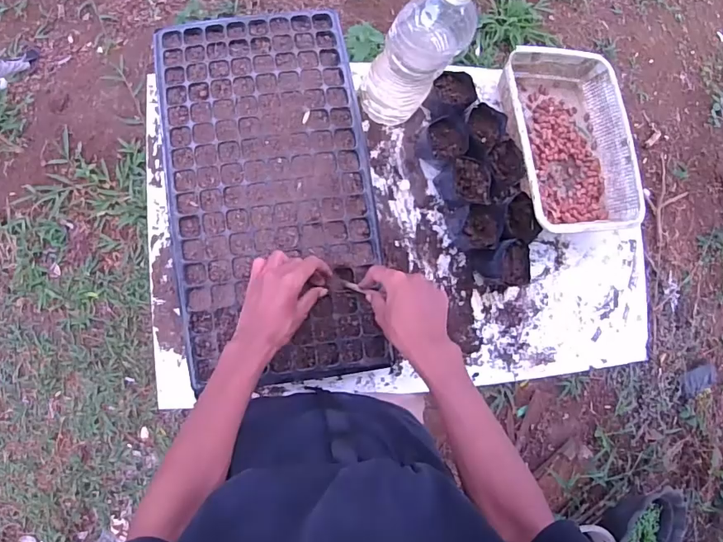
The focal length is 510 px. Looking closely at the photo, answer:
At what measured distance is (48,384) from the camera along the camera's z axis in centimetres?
126.1

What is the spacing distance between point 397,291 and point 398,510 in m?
0.268

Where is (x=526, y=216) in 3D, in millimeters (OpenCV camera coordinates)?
(245, -79, 717)

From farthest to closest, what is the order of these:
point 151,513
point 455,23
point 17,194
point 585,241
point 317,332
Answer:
point 17,194
point 585,241
point 317,332
point 455,23
point 151,513

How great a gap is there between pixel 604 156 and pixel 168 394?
0.798 meters

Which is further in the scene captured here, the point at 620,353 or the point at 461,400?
the point at 620,353

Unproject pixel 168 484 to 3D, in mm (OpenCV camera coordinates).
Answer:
(-163, 188, 392)

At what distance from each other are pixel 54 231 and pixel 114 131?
35.0cm

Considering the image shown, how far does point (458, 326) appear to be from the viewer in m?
0.744

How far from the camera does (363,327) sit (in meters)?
0.671

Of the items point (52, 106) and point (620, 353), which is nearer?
point (620, 353)

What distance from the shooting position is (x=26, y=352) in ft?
4.076

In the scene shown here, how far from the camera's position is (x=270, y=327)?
55.3cm

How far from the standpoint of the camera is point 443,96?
2.334 feet

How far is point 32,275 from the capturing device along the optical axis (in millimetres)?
1275

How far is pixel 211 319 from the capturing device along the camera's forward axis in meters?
0.636

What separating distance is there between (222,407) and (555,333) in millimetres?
546

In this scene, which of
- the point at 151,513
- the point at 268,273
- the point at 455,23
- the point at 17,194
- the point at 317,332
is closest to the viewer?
the point at 151,513

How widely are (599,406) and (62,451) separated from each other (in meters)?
1.707

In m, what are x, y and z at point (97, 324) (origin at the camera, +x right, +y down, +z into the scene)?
(-0.749, 0.153, 1.299)

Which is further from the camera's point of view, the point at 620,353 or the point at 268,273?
the point at 620,353

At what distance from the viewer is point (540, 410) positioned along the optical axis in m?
1.461

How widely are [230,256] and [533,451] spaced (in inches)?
48.20
